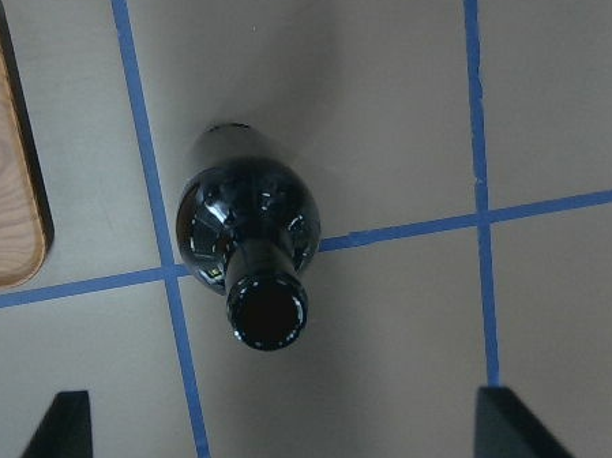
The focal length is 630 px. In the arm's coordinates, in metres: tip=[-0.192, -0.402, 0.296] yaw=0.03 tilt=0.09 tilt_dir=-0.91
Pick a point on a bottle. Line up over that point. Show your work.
Bottle: pixel (248, 220)
Going straight down, the gripper lands at: (256, 311)
Error right in the picture ≈ 0.003 m
Error up in the picture ≈ 0.013 m
Picture right, in the arm's axes = (cos(yaw), sin(yaw)) = (cos(0.03), sin(0.03)) = (1.000, 0.030)
Picture up, in the arm's axes = (-sin(yaw), cos(yaw)) = (-0.030, 1.000)
Move = error right * picture right + error up * picture up = 0.003 * (1.000, 0.030) + 0.013 * (-0.030, 1.000) = (0.003, 0.013) m
Target = tip + move = (-0.192, -0.402) + (0.003, 0.013) = (-0.189, -0.389) m
Distance to move = sqrt(0.003^2 + 0.013^2) = 0.013 m
Lined up before the move (within 0.02 m)? 0.013 < 0.02, so yes
